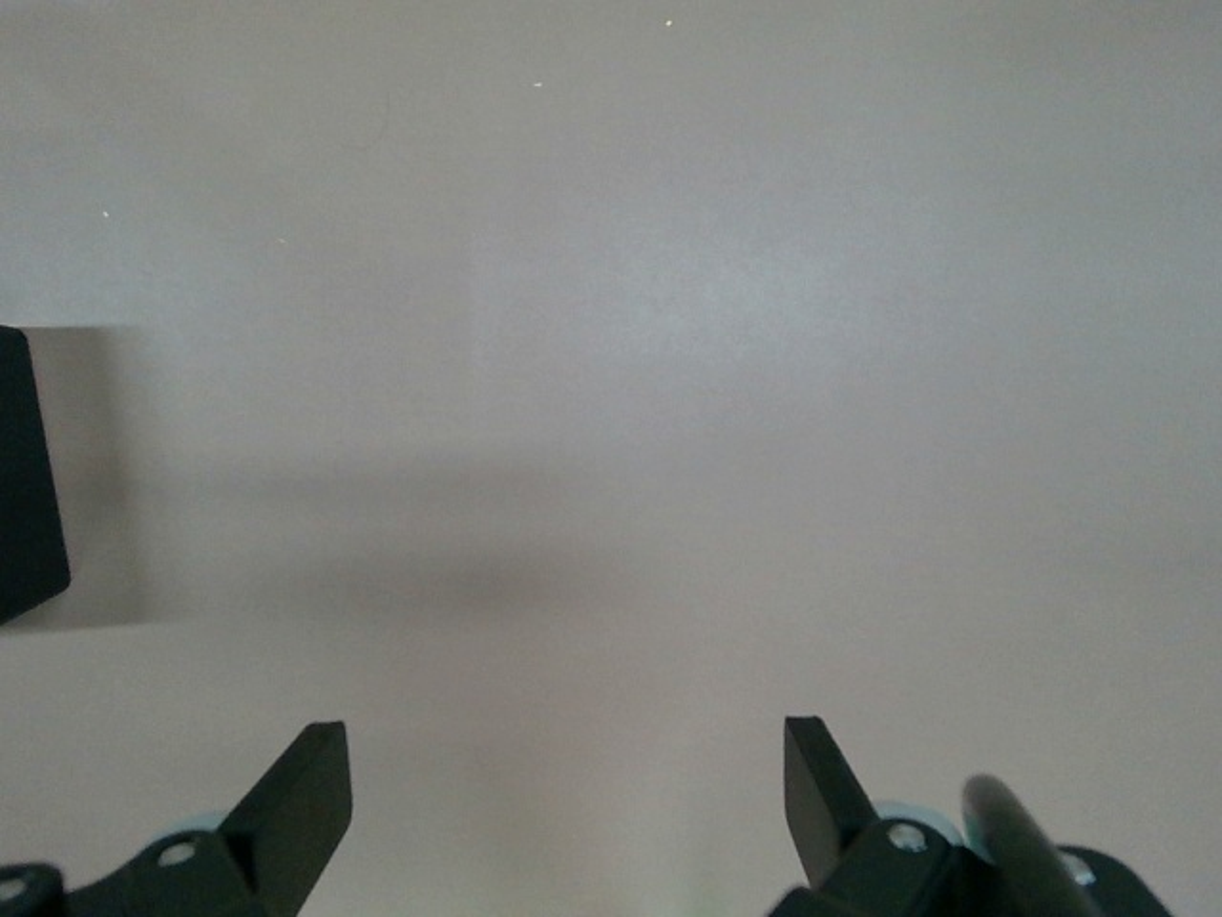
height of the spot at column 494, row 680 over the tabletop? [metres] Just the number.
0.000

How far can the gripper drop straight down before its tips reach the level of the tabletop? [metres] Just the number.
0.464

